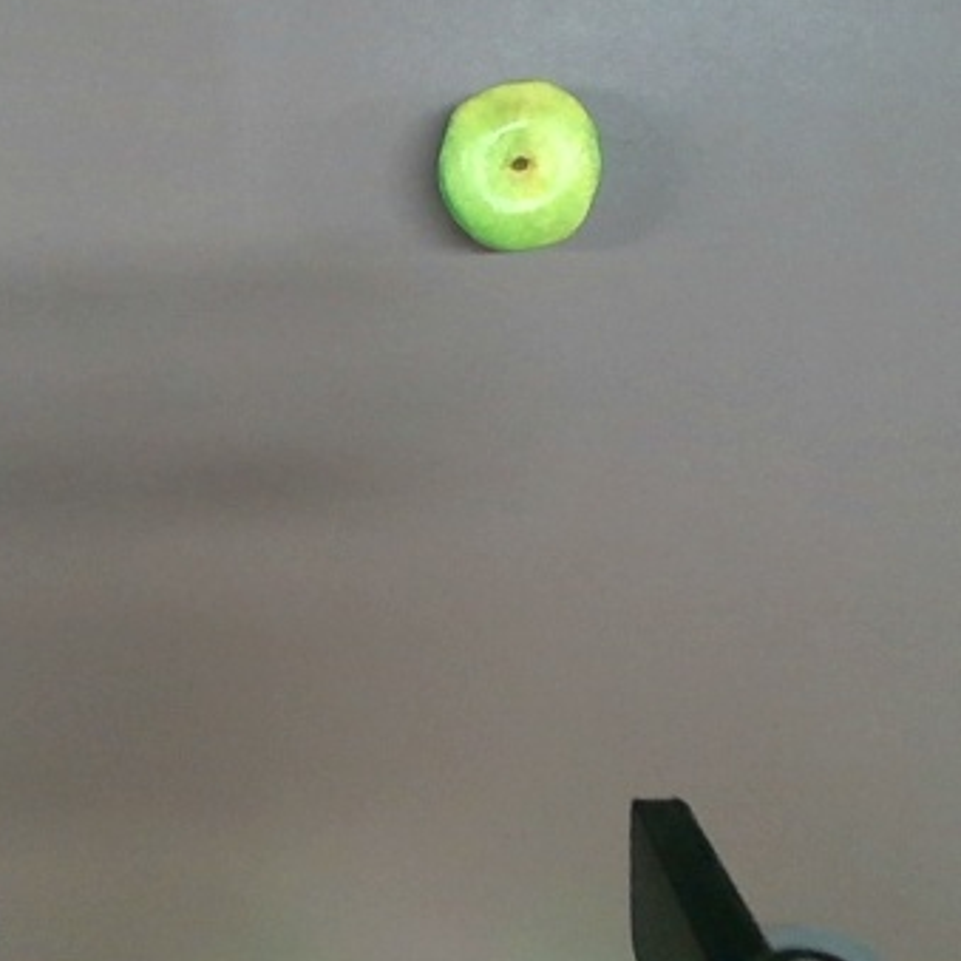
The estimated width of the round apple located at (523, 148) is 7.1cm.
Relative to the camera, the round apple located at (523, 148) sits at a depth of 48.8cm.
